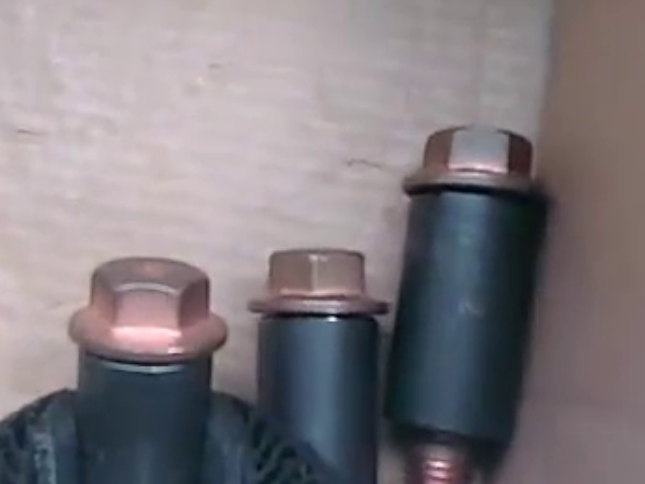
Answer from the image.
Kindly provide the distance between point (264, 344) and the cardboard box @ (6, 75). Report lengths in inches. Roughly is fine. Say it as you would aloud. Three inches
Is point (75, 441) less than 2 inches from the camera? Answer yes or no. No
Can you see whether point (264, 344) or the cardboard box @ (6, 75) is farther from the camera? The cardboard box @ (6, 75)
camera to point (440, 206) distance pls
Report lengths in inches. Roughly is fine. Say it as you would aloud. Five inches
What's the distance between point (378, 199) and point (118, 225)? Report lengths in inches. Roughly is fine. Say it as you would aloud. Two inches
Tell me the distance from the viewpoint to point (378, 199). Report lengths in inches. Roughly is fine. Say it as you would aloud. Six inches
